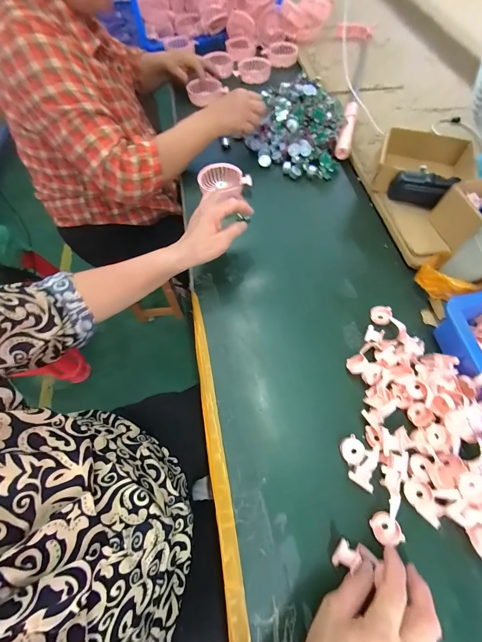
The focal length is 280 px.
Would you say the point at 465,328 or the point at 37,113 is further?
the point at 37,113

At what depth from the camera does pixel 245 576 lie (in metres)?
0.315

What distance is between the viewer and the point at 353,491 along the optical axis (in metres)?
0.340

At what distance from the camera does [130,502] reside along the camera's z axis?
0.326 meters

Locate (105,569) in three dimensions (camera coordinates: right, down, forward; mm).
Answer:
(-132, 241, 274)

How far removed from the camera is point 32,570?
8.25 inches

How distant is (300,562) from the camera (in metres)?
0.314

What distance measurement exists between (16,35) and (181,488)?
79.3 centimetres

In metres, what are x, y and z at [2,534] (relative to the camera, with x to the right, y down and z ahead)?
(-0.168, 0.151, 0.200)

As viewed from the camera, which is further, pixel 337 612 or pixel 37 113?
pixel 37 113

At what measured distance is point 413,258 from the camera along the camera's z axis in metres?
0.470

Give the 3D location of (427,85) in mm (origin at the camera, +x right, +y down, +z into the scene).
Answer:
(441, -558, 670)

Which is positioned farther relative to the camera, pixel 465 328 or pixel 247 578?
pixel 465 328

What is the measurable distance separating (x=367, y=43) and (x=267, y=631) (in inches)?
50.60

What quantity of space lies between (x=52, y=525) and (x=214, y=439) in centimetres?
18.9

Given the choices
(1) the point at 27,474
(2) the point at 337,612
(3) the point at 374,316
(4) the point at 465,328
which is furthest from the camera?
(3) the point at 374,316

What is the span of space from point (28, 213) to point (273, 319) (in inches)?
70.00

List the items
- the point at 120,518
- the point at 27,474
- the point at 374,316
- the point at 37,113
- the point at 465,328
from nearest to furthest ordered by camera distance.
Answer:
the point at 27,474 → the point at 120,518 → the point at 465,328 → the point at 374,316 → the point at 37,113

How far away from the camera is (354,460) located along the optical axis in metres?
0.348

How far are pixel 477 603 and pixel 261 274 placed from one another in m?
0.479

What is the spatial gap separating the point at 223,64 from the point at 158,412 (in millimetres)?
951

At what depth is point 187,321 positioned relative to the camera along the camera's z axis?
1188mm

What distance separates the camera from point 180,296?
1.171m
